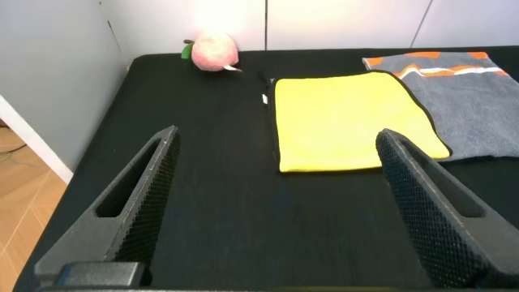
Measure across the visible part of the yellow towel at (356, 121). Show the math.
Actual size ≈ 28.7 cm
Edges: (276, 127), (427, 116)
Apparent size = sqrt((427 - 276)^2 + (127 - 116)^2) = 151 px
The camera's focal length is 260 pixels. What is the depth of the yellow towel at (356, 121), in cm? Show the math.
Depth = focal length * actual size / apparent size = 260 * 28.7 / 151 = 49.4 cm
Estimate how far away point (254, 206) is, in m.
0.40
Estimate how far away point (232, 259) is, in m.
0.34
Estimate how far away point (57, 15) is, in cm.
46.0
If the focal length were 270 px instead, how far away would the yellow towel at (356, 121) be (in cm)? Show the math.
Depth = focal length * actual size / apparent size = 270 * 28.7 / 151 = 51.3 cm
